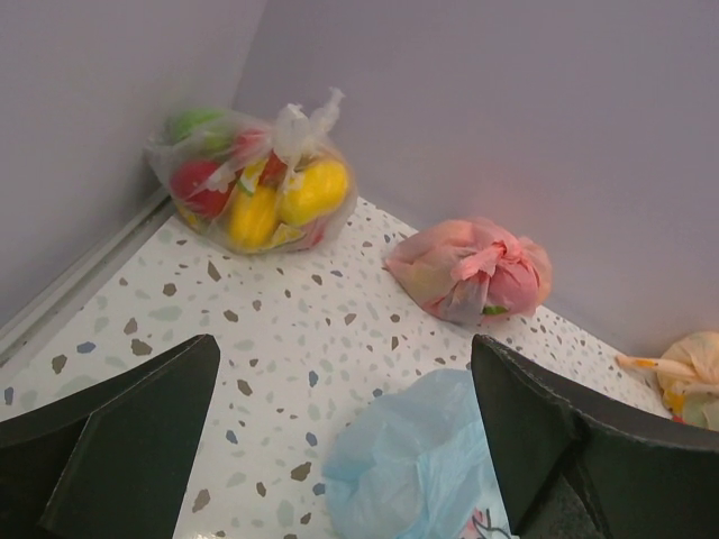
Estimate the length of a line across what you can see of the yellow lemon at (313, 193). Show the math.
True span ≈ 6.1 cm
Edge pixels: (303, 172), (323, 214)
Span in the image = √((323 - 303)² + (214 - 172)²) = 47 px
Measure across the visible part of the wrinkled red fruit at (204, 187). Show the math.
True span ≈ 7.3 cm
Edge pixels: (181, 166), (224, 205)
Span in the image = √((224 - 181)² + (205 - 166)²) = 58 px
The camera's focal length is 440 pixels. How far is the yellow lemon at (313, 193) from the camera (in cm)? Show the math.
Depth = focal length × true span / span in the image = 440 × 6.1 / 47 = 57.1 cm
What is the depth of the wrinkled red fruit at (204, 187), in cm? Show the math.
Depth = focal length × true span / span in the image = 440 × 7.3 / 58 = 55.4 cm
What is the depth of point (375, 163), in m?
0.798
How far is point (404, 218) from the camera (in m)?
0.843
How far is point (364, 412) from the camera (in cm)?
50.0
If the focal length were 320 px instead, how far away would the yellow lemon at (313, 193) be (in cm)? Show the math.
Depth = focal length × true span / span in the image = 320 × 6.1 / 47 = 41.5 cm
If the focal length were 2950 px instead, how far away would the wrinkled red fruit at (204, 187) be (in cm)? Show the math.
Depth = focal length × true span / span in the image = 2950 × 7.3 / 58 = 371.3 cm
